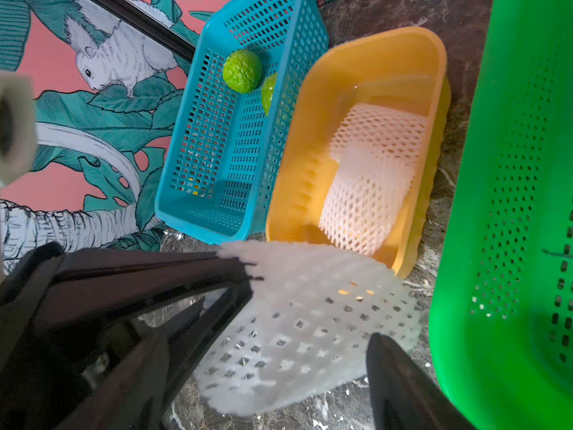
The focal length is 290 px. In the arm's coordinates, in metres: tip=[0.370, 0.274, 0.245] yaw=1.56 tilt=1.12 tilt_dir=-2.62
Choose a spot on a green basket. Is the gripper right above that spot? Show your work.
Green basket: pixel (554, 310)
Spot straight below the gripper: (340, 340)
Error right in the picture ≈ 0.061 m
Error up in the picture ≈ 0.014 m
Picture right, in the arm's axes = (cos(yaw), sin(yaw)) = (cos(1.56), sin(1.56)) = (0.011, 1.000)
Picture up, in the arm's axes = (-sin(yaw), cos(yaw)) = (-1.000, 0.011)
Move = error right × picture right + error up × picture up = 0.061 × (0.011, 1.000) + 0.014 × (-1.000, 0.011) = (-0.013, 0.061) m
Goal = tip + move = (0.370, 0.274) + (-0.013, 0.061) = (0.357, 0.335) m
Length of the move = √((-0.013)² + 0.061²) = 0.062 m
Lined up (within 0.02 m)? 0.062 ≥ 0.02, so no
